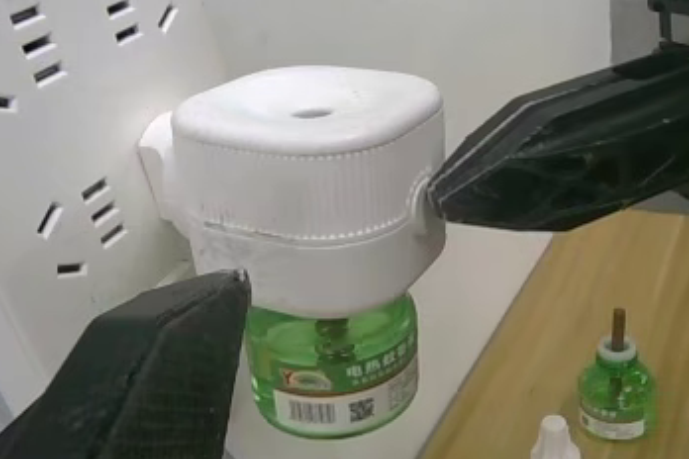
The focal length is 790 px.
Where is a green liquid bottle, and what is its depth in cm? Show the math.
Pixel: (327, 376)
Endpoints: (251, 377), (417, 362)
Size in pixels = √((417 - 251)² + (377 - 362)²) = 167 px
Actual size ≈ 3.9 cm
Distance = focal length × actual size / size in pixels = 790 × 3.9 / 167 = 18.4 cm
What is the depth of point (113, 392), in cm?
6.8
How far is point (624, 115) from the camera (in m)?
0.168
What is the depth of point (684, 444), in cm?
41.1
